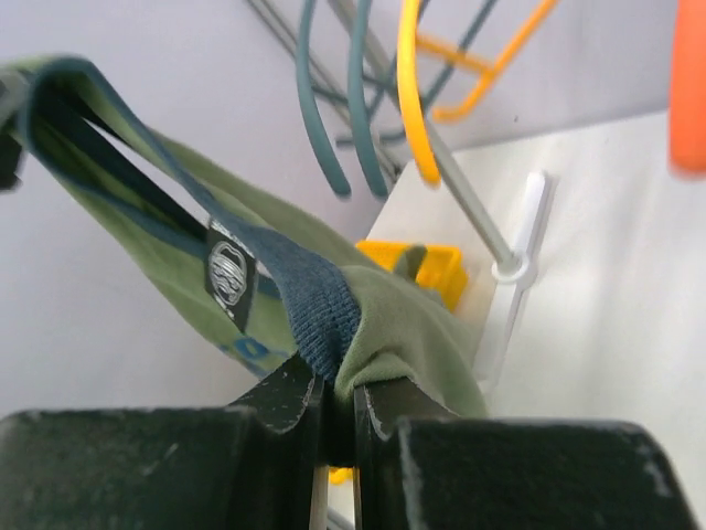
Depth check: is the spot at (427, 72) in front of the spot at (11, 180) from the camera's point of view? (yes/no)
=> no
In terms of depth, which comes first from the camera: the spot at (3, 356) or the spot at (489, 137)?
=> the spot at (3, 356)
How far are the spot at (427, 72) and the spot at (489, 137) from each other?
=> ~0.177 m
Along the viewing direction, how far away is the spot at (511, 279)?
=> ~0.596 m
